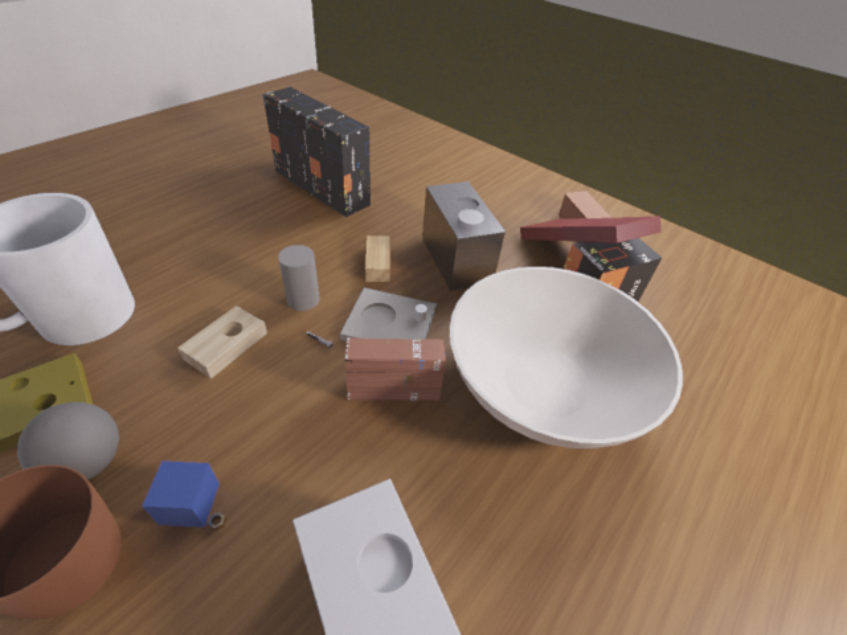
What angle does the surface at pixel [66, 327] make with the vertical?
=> 2°
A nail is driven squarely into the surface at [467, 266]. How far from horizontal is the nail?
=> 0°
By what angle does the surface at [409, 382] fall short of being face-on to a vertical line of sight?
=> 90°
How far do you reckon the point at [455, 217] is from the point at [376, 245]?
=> 0.10 m
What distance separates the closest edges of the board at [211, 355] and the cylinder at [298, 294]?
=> 0.04 m
